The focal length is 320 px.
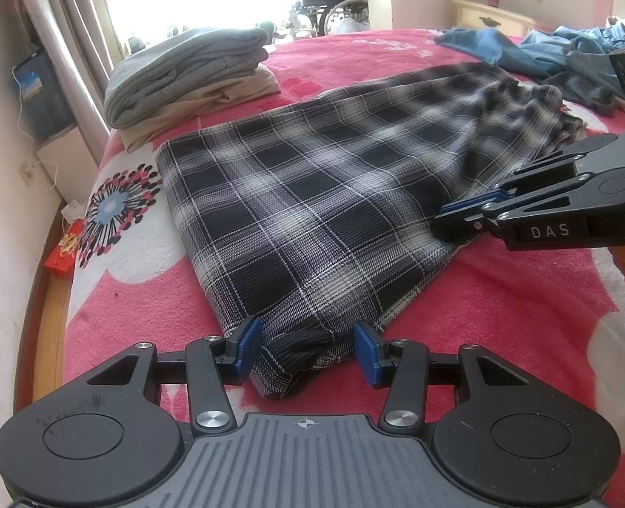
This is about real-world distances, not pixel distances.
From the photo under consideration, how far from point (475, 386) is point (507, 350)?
0.103 metres

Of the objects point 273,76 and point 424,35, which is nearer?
point 273,76

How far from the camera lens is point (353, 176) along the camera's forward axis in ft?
0.758

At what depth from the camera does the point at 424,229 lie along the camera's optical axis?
0.664ft

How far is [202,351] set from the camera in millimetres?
94

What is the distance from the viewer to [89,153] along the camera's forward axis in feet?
3.511

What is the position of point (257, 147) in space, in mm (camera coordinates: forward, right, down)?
(270, -48, -93)

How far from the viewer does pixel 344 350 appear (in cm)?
15.8

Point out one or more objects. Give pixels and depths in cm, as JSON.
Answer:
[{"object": "folded grey garment", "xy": [187, 70], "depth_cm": 34.6}, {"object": "black-and-white plaid garment", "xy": [306, 193], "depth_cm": 22.2}, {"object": "pink bed blanket", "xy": [498, 312], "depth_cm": 16.4}]

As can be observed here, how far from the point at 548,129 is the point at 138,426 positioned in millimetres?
404

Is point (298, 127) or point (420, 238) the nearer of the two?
point (420, 238)

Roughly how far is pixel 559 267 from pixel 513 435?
180 millimetres

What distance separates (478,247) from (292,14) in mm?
2293

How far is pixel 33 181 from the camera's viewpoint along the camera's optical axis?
2.991ft

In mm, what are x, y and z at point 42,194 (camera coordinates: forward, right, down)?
(968, -1105, -249)

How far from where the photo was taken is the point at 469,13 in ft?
4.014

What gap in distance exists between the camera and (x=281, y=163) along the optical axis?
10.01 inches

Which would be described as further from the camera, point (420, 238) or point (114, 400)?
point (420, 238)
